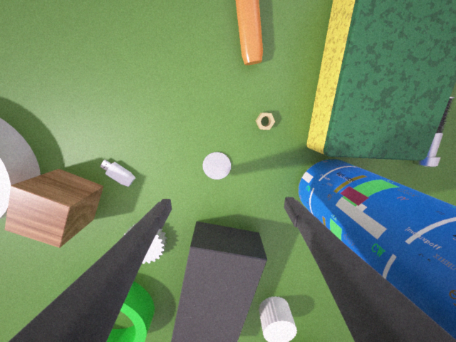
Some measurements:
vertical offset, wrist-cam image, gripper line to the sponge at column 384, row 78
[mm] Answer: Up 80 mm
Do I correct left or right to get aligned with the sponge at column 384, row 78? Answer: Right
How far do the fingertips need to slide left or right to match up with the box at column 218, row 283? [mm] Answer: Left 8 mm
